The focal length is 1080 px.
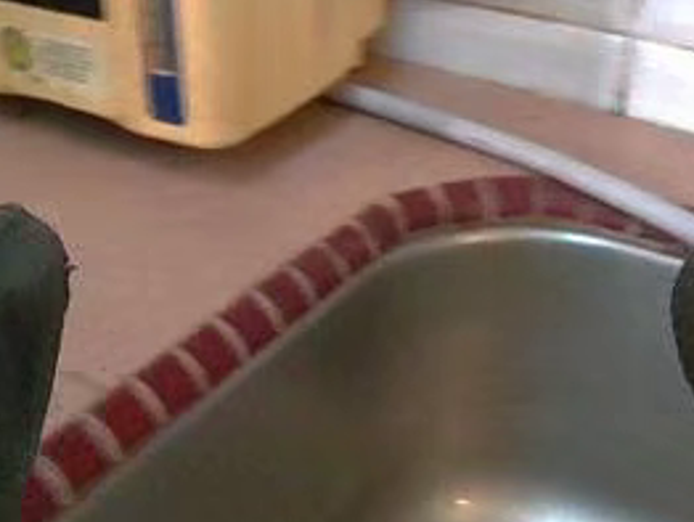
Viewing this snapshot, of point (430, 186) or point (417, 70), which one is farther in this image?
point (417, 70)

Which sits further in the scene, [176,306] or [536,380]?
[536,380]

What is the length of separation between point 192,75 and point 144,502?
0.501 feet

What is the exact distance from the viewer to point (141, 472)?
0.998 feet

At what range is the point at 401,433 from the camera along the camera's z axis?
422 mm

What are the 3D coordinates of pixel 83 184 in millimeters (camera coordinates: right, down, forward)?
(-104, -31, 409)

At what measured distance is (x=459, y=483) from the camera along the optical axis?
1.449 feet

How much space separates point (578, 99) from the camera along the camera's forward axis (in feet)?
1.55

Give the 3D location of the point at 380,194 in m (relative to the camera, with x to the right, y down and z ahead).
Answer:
(0.012, -0.026, 0.405)

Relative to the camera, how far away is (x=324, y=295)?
0.37 m

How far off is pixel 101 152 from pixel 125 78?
49mm

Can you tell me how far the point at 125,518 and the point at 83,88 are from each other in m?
0.17

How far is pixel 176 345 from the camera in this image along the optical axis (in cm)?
32.5

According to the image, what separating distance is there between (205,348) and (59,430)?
5.5 centimetres

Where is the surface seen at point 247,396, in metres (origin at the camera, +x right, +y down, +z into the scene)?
(-0.033, 0.043, 0.341)

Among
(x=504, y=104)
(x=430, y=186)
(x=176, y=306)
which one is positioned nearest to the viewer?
(x=176, y=306)

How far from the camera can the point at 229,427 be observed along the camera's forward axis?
337mm

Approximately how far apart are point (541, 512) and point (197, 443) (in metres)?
0.18

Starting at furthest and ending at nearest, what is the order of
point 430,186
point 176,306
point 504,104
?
point 504,104, point 430,186, point 176,306

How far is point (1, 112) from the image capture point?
0.46m

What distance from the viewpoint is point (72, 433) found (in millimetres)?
293

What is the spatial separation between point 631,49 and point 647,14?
0.02 m

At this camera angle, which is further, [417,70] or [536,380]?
[417,70]
